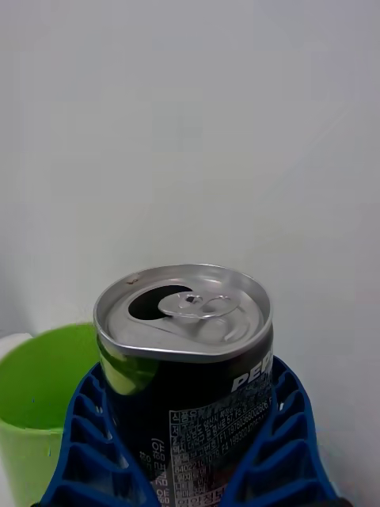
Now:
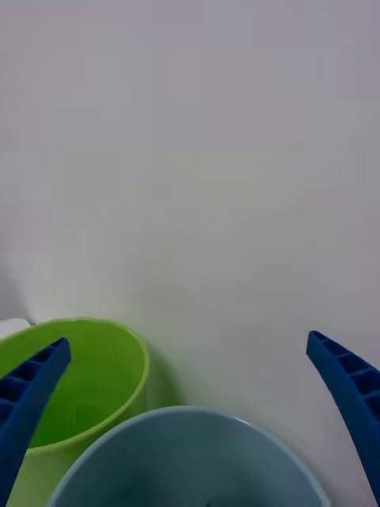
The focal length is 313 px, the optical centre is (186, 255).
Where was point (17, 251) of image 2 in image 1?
[18, 267]
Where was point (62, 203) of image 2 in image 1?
[67, 219]
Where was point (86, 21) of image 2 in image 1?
[93, 61]
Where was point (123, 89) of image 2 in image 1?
[127, 118]
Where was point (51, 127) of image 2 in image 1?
[58, 151]
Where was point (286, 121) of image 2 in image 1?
[266, 144]
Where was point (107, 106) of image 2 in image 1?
[112, 132]
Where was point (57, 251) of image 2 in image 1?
[61, 264]
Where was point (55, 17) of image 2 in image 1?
[64, 57]
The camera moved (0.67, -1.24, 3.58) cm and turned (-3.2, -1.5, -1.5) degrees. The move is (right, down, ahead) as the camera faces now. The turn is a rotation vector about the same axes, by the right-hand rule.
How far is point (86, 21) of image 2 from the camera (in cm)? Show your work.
Match in image 1: (93, 61)
Lens distortion: too large to triangulate
Depth ≈ 28.3 cm
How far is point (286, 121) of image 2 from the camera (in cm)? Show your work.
Match in image 1: (266, 144)
Lens distortion: small
With the camera's turn undone = (266, 144) rotated by (3.2, 1.5, 1.5) degrees = (280, 125)
Parallax in x = 280 - 286 = -6 px, too small to triangulate
Depth ≈ 16.9 cm
